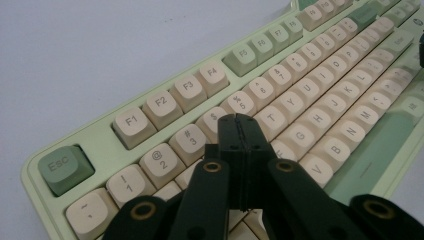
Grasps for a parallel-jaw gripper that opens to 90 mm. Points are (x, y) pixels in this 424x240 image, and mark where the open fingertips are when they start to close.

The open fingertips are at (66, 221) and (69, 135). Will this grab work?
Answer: No

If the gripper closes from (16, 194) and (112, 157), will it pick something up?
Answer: Yes

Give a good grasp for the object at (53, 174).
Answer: [[23, 195], [105, 146]]

